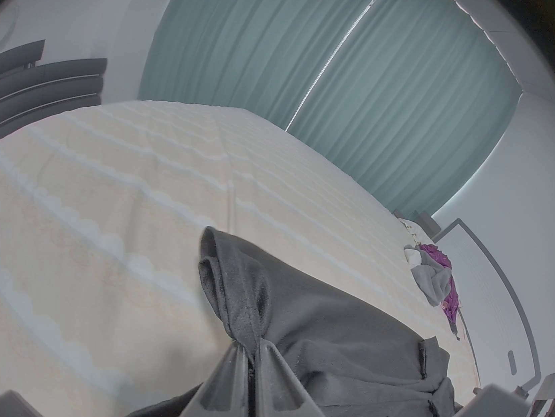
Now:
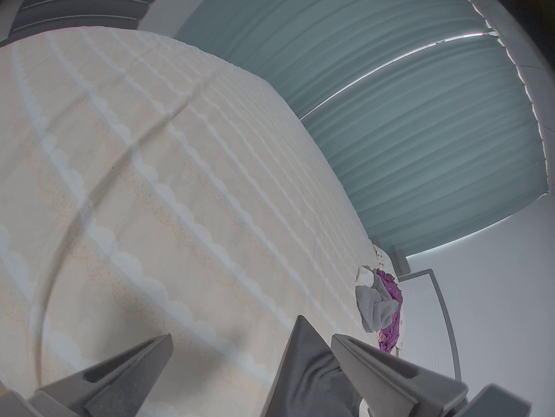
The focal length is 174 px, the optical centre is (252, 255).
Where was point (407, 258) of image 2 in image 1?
[432, 217]
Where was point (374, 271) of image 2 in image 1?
[418, 247]
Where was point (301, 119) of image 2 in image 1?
[286, 130]
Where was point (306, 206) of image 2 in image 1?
[350, 219]
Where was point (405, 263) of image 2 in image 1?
[433, 222]
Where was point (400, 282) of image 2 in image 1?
[438, 245]
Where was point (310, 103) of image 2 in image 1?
[289, 112]
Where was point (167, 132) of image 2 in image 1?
[239, 206]
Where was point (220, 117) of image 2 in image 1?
[256, 168]
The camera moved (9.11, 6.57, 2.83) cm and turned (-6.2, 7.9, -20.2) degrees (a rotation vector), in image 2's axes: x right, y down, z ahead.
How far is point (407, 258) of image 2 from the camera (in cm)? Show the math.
In image 1: (432, 217)
Lens distortion: too large to triangulate
Depth by eye ≈ 147.1 cm
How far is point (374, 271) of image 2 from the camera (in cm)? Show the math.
In image 1: (418, 247)
Lens distortion: too large to triangulate
Depth by eye ≈ 62.8 cm
